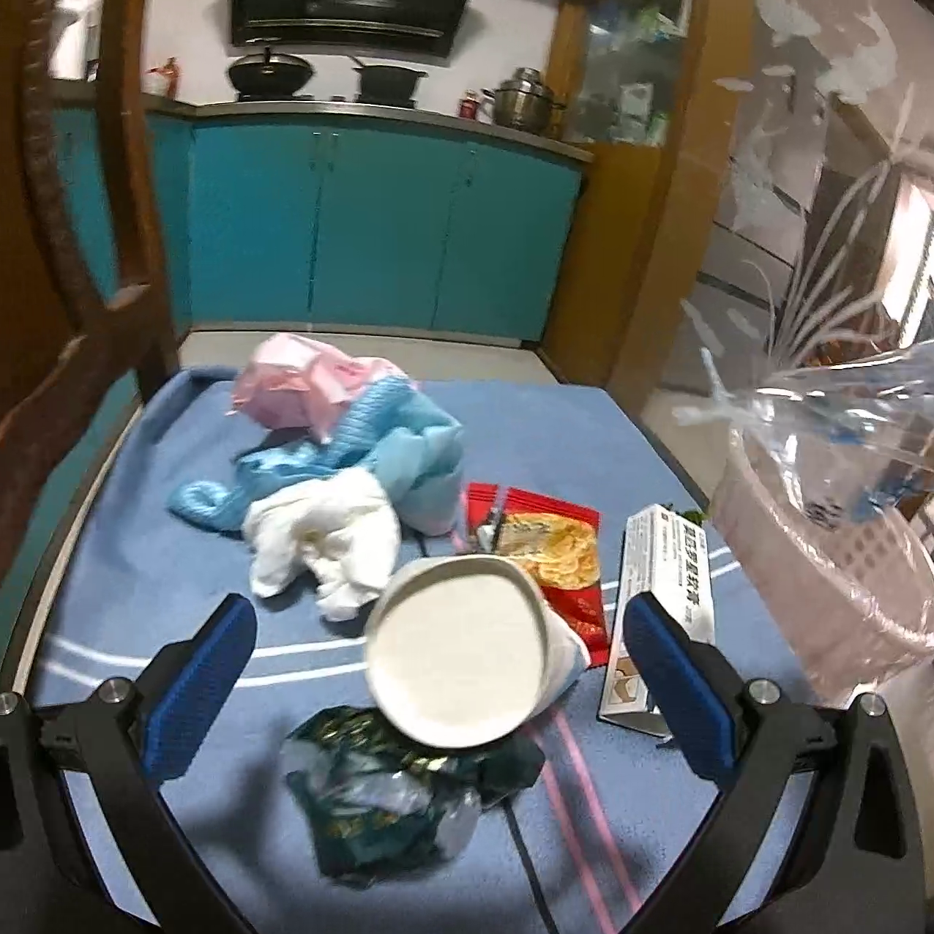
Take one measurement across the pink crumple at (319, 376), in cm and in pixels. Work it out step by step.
Real size ≈ 4.4 cm
Opposite edges: (305, 429), (328, 345)
Size in pixels = √((328 - 305)² + (429 - 345)²) = 87 px
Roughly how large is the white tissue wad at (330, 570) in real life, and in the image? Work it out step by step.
Real size ≈ 6.1 cm
Opposite edges: (303, 482), (345, 620)
Size in pixels = √((345 - 303)² + (620 - 482)²) = 144 px
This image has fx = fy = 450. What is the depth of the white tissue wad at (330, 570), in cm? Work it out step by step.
Distance from the camera = focal length × real size / size in pixels = 450 × 6.1 / 144 = 19.1 cm
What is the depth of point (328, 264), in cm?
130.6
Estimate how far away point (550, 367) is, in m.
1.572
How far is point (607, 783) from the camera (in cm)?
14.0
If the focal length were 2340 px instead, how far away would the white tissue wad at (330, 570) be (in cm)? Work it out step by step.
Distance from the camera = focal length × real size / size in pixels = 2340 × 6.1 / 144 = 99.1 cm
